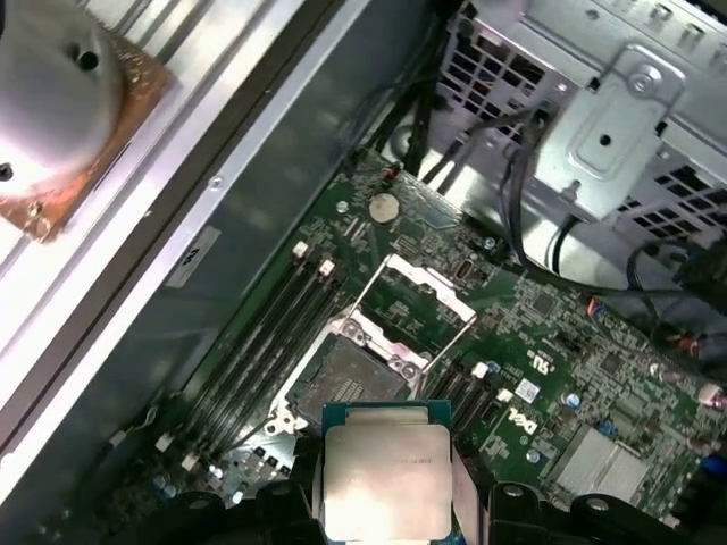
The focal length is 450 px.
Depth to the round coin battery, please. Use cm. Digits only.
29.7
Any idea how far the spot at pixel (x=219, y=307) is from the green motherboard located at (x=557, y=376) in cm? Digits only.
21.8
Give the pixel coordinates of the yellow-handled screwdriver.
No yellow-handled screwdriver visible.
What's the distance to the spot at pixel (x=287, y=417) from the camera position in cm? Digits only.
29.0
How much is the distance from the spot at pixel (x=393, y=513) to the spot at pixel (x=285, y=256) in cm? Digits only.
18.7
